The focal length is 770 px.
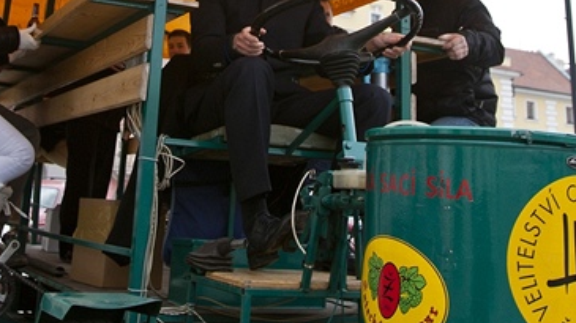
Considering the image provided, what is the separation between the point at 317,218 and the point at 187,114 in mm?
1063

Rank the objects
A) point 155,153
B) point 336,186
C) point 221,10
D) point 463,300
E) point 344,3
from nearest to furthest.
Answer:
point 463,300 < point 336,186 < point 155,153 < point 221,10 < point 344,3

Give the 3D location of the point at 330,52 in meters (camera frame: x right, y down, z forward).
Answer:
(0.15, -0.39, 2.75)

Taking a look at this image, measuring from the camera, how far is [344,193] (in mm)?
2376

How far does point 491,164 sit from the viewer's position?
6.46 feet

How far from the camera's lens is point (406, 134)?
6.73 ft

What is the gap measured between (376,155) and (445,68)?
7.66 feet

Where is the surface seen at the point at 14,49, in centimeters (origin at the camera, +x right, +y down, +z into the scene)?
(-131, -54, 365)

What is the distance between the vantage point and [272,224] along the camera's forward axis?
2758mm

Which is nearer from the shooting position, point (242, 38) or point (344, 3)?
point (242, 38)

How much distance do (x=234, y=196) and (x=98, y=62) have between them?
0.86 metres

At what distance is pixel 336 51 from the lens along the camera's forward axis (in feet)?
9.00

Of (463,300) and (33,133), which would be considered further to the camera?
(33,133)

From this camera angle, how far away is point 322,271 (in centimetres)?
322

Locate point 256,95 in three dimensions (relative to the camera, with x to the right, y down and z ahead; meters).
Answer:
(-0.12, -0.25, 2.88)

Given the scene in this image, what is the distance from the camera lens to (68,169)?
488cm

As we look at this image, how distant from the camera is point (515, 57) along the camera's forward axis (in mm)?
54142

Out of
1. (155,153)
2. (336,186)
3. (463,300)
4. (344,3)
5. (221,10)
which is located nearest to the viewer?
(463,300)

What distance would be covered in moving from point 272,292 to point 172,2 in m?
1.17

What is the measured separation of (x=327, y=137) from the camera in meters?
3.31

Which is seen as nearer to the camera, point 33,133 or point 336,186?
point 336,186

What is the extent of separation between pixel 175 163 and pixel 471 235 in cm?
174

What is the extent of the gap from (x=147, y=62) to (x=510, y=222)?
1535 mm
